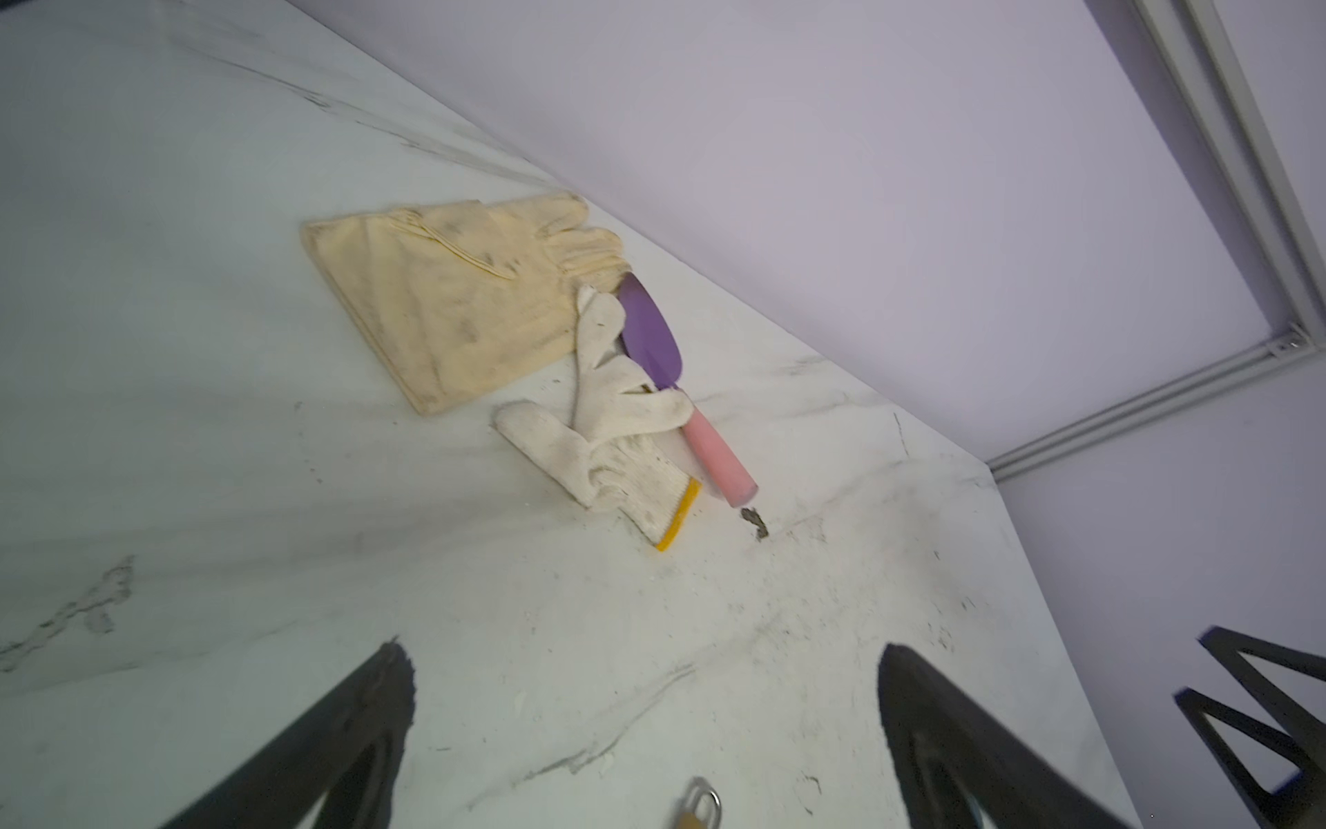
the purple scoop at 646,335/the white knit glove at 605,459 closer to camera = The white knit glove.
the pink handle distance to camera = 14in.
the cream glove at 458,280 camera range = 13in.
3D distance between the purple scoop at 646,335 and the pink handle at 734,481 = 6in.
